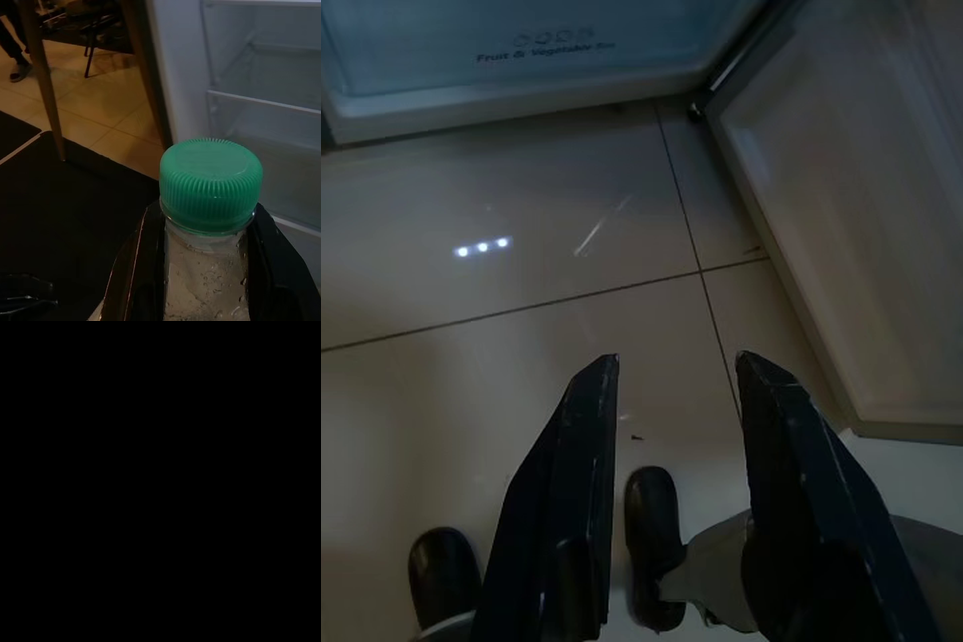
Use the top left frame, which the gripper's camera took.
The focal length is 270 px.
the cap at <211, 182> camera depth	6.7cm
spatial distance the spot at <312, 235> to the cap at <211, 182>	57.6cm
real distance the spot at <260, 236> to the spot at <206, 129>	55.1cm
